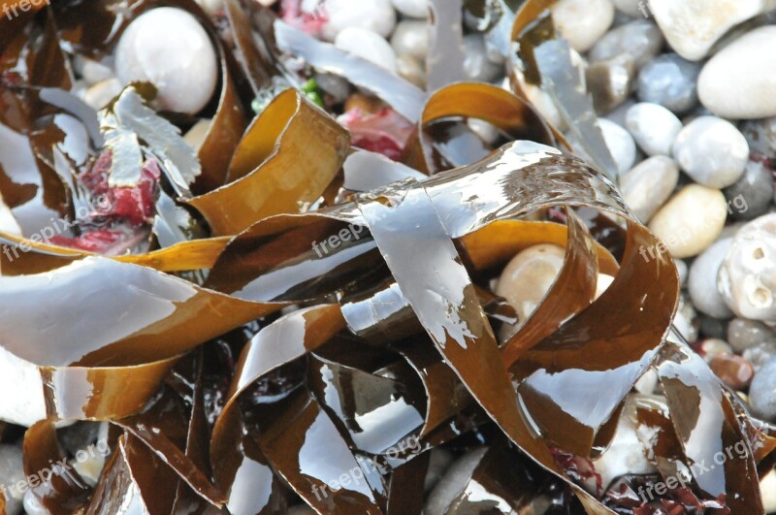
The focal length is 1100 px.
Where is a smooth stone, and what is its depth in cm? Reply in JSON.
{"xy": [170, 58], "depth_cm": 46.5}
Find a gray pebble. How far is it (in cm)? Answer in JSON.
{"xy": [709, 280], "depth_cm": 44.1}
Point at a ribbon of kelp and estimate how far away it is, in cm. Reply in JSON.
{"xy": [280, 167], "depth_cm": 41.6}
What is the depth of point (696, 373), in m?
0.386
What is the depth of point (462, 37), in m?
0.493
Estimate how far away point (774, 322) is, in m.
0.425
